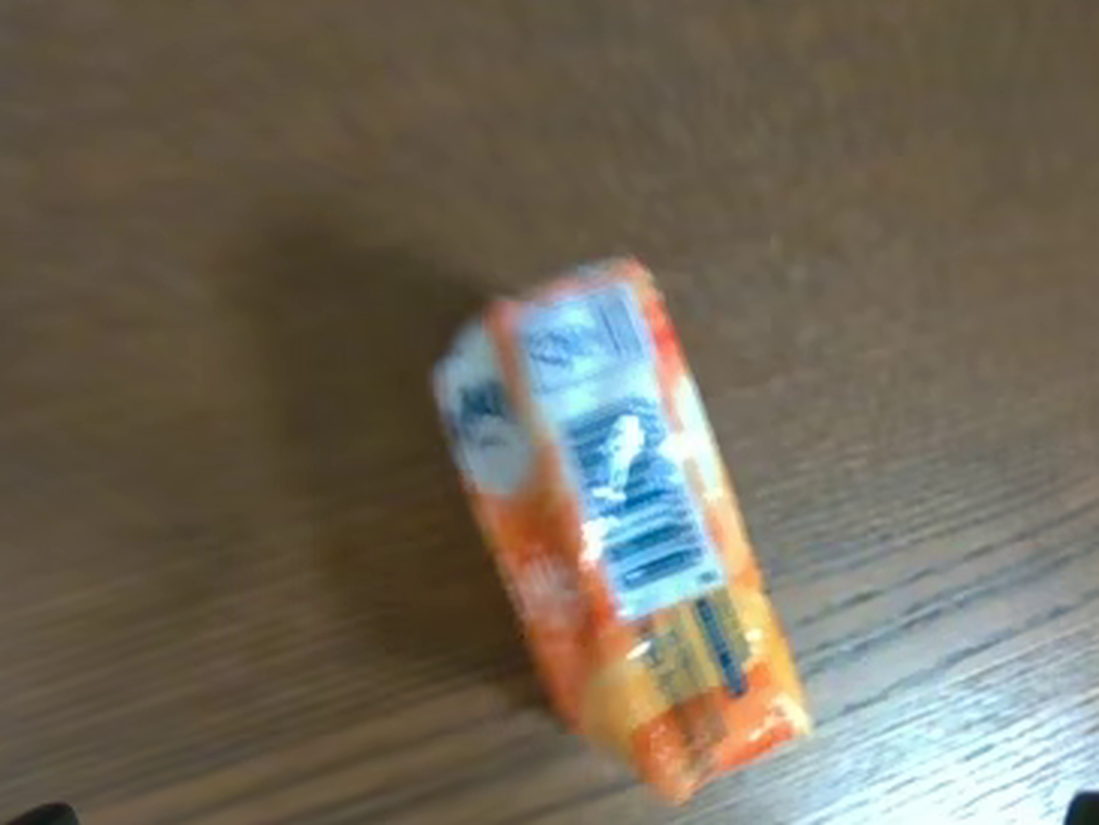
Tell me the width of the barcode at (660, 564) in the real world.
About 15 mm across.

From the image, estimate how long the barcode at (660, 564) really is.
Roughly 28 mm at its longest.

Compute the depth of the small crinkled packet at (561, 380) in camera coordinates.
Maybe 131 mm.

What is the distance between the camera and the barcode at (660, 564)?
Roughly 133 mm.

